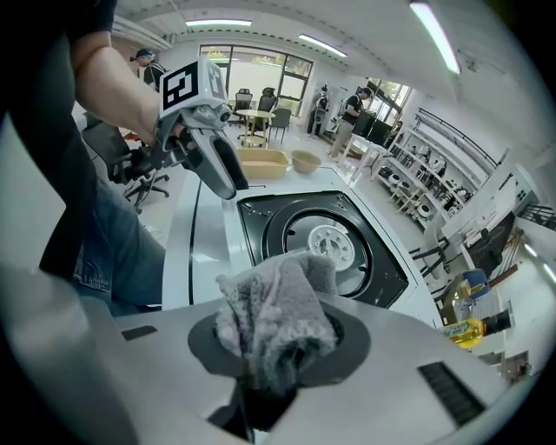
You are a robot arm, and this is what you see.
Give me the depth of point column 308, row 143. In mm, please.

Approximately 3386 mm.

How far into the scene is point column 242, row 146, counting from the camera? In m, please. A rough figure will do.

The depth is 2.48 m.

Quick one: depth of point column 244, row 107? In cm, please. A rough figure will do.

322 cm, roughly.

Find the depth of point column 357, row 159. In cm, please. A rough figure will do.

I'd say 359 cm.

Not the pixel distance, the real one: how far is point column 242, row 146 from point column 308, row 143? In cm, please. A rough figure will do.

The distance is about 196 cm.

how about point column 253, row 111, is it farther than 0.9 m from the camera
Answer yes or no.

yes

